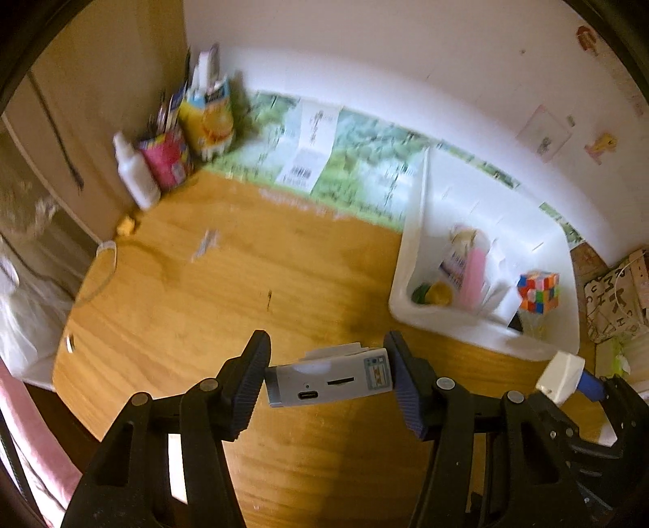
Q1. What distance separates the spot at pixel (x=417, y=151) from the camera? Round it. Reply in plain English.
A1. The spot at pixel (x=417, y=151) appears at a camera distance of 32 centimeters.

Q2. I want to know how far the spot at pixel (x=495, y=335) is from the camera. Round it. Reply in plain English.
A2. The estimated depth of the spot at pixel (x=495, y=335) from the camera is 22 centimeters.

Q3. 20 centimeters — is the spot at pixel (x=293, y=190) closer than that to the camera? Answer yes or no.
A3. No.

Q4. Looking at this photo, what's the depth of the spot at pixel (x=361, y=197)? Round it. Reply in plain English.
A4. Measured from the camera, the spot at pixel (x=361, y=197) is 35 centimeters away.

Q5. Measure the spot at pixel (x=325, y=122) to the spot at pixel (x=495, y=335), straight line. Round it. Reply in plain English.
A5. Between the spot at pixel (x=325, y=122) and the spot at pixel (x=495, y=335), the distance is 37 centimeters.

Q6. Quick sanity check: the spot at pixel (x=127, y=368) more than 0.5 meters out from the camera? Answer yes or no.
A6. No.

